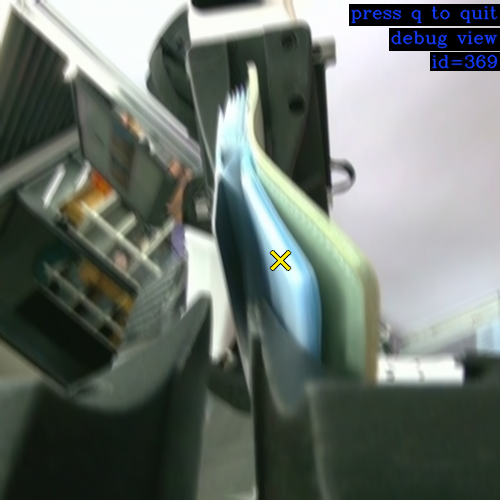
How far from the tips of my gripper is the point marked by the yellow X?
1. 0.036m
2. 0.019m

1

